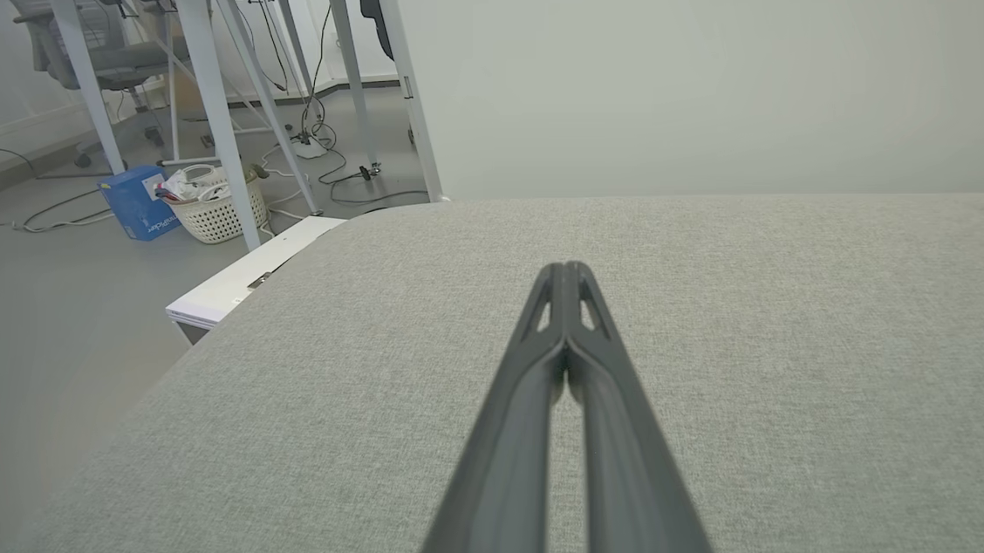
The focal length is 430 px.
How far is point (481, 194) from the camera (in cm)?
78.4
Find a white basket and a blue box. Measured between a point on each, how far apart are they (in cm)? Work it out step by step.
White basket: at (209, 216), depth ≈ 125.7 cm
Blue box: at (143, 212), depth ≈ 134.1 cm
Difference in the image plane ≈ 30.2 cm
Depth difference = 134.1 − 125.7 = 8.4 cm
Total distance = √(difference in the image plane² + depth difference²) = √(30.2² + 8.4²) = 31.3 cm
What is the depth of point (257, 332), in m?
0.336
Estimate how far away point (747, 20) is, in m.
0.554
